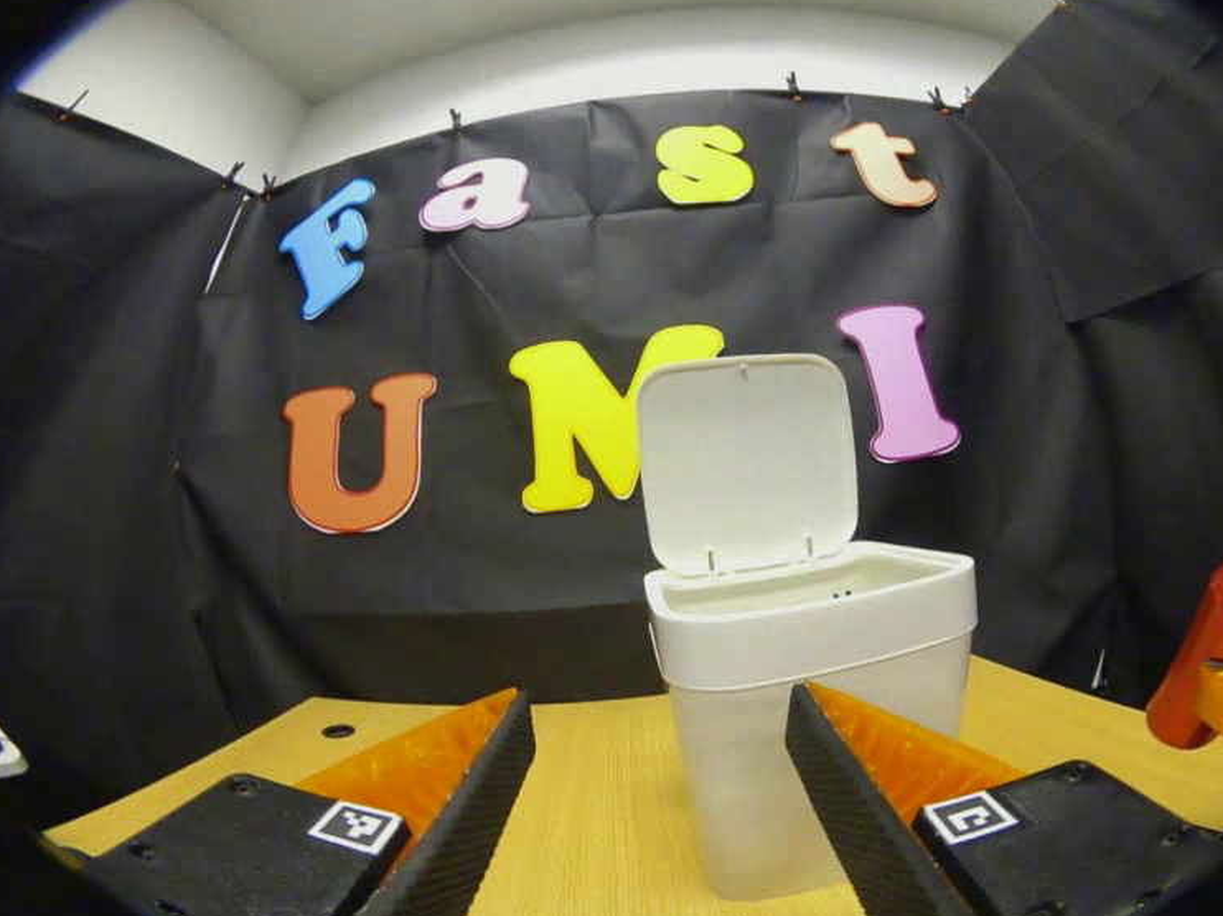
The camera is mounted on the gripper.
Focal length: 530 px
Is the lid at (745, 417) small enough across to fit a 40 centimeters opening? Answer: yes
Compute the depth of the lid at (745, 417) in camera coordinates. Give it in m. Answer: about 0.422 meters
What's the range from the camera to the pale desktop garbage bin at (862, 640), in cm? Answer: about 22.7 centimeters
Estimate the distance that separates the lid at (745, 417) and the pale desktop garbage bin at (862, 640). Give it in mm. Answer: about 244 millimeters
